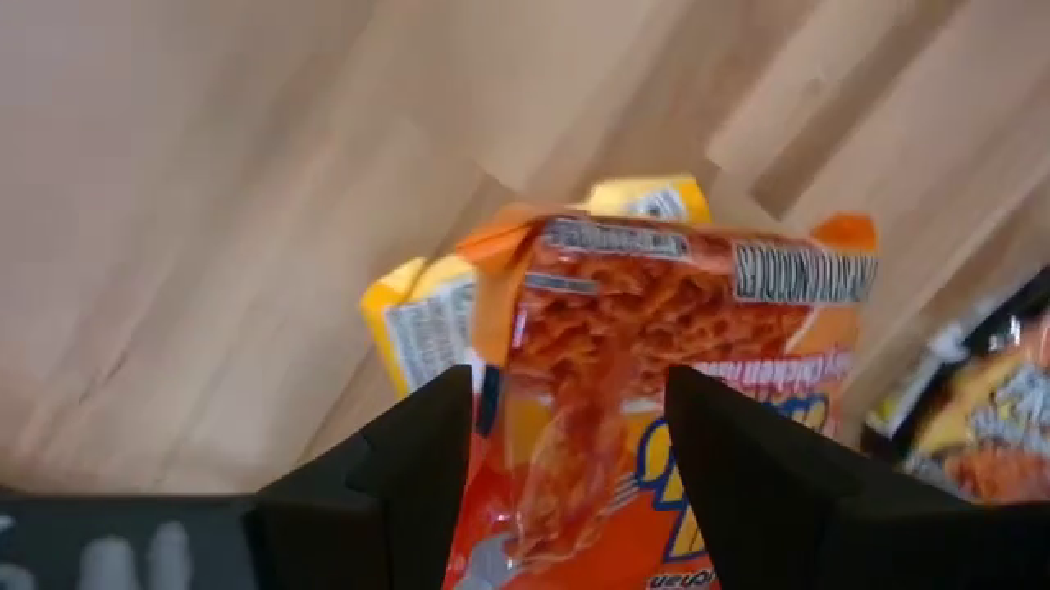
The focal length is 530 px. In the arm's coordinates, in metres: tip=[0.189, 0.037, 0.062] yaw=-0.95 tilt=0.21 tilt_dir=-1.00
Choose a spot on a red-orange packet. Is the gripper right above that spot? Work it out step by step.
Red-orange packet: at (624, 343)
Where the gripper would land: (572, 381)
Gap right in the picture ≈ 0.012 m
Gap up in the picture ≈ 0.008 m
Picture right, in the arm's axes = (cos(yaw), sin(yaw)) = (cos(-0.95), sin(-0.95)) = (0.582, -0.813)
Picture up, in the arm's axes = (-sin(yaw), cos(yaw)) = (0.813, 0.582)
Move = gap right × picture right + gap up × picture up = 0.012 × (0.582, -0.813) + 0.008 × (0.813, 0.582) = (0.013, -0.005) m
Goal = tip + move = (0.189, 0.037) + (0.013, -0.005) = (0.202, 0.032) m
Distance to move = √(0.013² + (-0.005)²) = 0.014 m
Lined up (within 0.02 m)? 0.014 < 0.02, so yes
